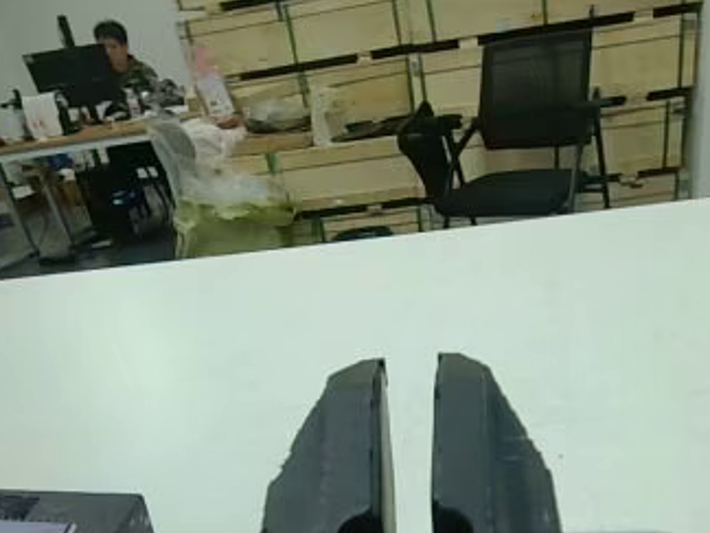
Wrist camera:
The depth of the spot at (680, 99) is 271.7 cm.
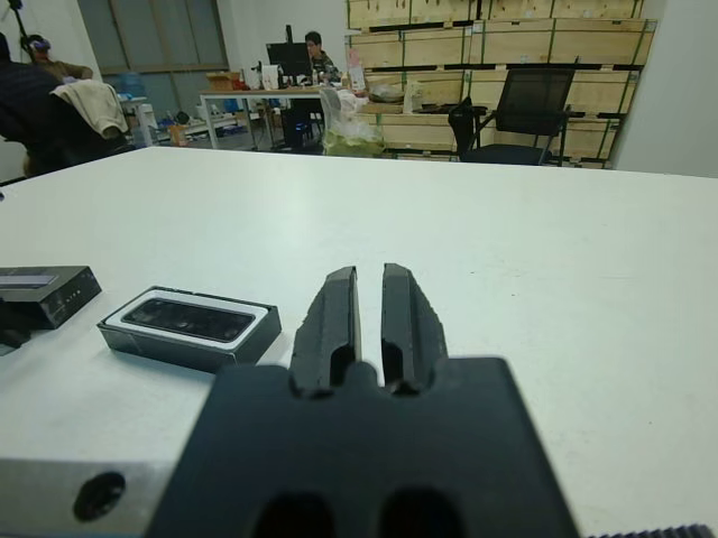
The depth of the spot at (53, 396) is 19.3 cm.
